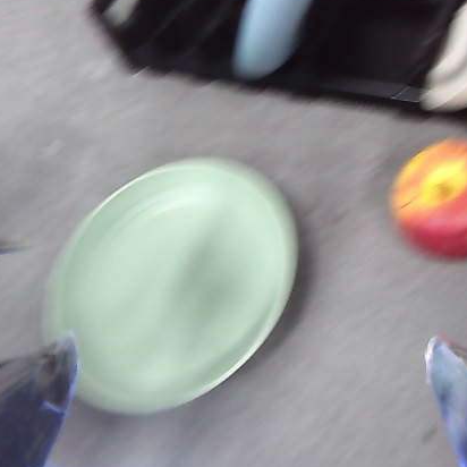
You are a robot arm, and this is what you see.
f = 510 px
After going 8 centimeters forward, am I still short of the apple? yes
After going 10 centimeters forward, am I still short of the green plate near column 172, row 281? yes
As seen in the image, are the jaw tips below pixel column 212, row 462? no
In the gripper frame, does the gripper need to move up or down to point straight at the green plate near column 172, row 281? down
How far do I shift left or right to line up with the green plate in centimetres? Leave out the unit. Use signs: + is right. -6.8
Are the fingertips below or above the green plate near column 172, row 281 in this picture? below
